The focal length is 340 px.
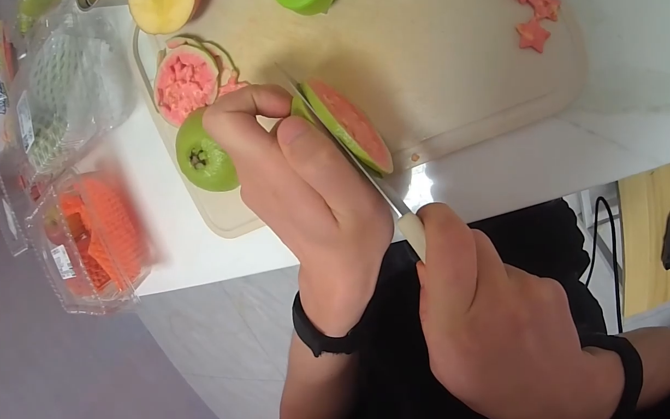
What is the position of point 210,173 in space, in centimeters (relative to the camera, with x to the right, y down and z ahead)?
(-9.3, -2.6, 23.8)

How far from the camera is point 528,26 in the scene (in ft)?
0.508

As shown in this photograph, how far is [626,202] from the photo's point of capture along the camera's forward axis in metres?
0.415

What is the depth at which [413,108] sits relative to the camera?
0.667 feet

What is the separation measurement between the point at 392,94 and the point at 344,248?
0.333ft

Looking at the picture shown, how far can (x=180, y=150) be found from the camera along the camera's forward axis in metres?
0.237

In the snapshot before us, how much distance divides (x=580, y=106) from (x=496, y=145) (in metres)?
0.066

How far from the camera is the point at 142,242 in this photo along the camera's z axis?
0.351m

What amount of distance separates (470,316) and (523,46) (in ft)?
0.516

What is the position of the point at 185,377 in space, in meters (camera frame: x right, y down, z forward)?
(-1.159, 1.275, 2.165)

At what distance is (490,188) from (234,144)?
16.2cm

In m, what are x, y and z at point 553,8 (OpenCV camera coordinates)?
(0.130, -0.123, 0.145)

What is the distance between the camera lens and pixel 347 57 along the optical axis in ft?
0.665

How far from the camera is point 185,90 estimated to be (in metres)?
0.237

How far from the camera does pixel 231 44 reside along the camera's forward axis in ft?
0.727

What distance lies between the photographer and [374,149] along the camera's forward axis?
0.185 m
